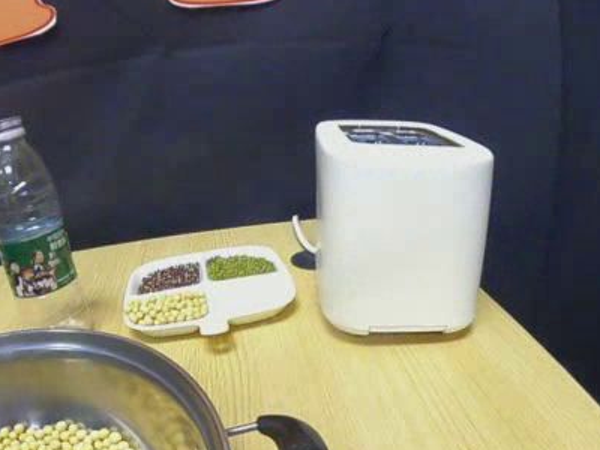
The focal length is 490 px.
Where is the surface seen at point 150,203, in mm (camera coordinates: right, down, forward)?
(-215, -43, 683)

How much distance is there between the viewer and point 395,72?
679mm

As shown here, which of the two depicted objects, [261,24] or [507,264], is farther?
[507,264]

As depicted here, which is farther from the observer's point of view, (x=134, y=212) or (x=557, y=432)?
(x=134, y=212)

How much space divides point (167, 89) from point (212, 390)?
50.2cm

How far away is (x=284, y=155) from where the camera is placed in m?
0.699

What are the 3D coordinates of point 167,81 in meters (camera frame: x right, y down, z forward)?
(-0.179, -0.238, 0.638)

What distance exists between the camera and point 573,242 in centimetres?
69.6

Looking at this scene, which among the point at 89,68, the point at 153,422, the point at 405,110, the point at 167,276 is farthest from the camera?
the point at 405,110

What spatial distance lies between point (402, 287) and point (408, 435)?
0.122 meters

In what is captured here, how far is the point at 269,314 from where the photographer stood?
1.286 feet

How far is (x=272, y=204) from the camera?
0.717 m

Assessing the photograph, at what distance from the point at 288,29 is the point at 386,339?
51.8 centimetres

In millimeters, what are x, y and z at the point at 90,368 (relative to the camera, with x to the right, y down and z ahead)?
(-122, 89, 248)

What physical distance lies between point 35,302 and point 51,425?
141mm

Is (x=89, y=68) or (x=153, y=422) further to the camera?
(x=89, y=68)

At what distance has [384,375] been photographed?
1.019ft

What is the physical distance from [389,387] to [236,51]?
21.75 inches

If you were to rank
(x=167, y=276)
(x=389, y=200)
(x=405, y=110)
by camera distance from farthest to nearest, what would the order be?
(x=405, y=110) > (x=167, y=276) > (x=389, y=200)

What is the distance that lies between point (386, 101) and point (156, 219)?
0.389 m

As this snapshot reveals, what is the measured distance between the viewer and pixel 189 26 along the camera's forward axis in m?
0.618

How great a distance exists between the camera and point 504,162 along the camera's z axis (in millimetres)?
727

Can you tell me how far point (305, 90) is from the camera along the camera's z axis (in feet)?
2.217
